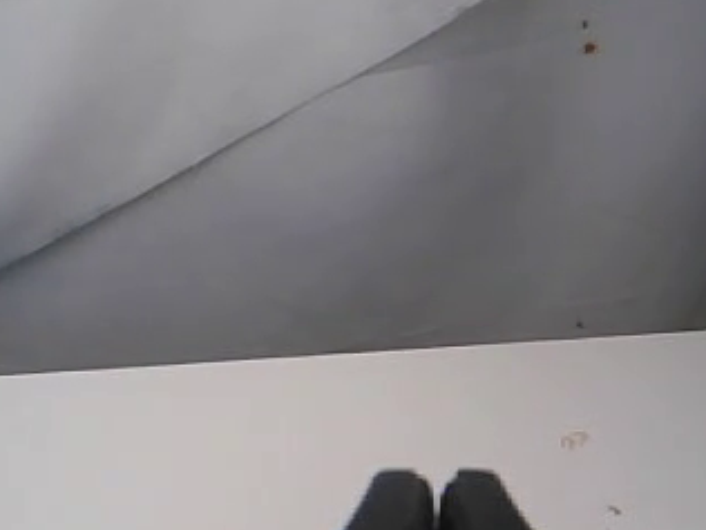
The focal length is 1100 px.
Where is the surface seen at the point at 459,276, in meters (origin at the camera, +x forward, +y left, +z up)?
(0.818, -0.079, -0.008)

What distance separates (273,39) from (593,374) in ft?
1.029

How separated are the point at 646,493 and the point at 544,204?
1.047ft

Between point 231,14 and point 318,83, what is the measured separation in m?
0.073

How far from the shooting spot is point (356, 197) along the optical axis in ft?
2.612

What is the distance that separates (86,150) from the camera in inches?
30.76

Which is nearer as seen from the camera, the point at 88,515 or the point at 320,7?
the point at 88,515

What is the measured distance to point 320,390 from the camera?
65.3 centimetres

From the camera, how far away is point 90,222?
79.9 cm

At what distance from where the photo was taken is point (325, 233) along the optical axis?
31.74 inches

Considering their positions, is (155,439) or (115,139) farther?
(115,139)

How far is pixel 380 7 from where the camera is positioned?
29.34 inches

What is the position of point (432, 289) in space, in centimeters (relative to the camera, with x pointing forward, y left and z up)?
(82.2, -6.0, -1.8)

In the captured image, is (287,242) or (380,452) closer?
(380,452)

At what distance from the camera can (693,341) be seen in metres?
0.662

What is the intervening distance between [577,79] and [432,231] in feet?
0.491

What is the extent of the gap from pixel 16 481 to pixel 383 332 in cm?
32.1

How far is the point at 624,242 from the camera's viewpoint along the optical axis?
2.629 ft

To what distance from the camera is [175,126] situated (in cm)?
77.6

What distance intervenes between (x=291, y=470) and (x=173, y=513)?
0.063 m

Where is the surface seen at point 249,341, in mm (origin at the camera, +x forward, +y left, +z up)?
(836, 78, -58)
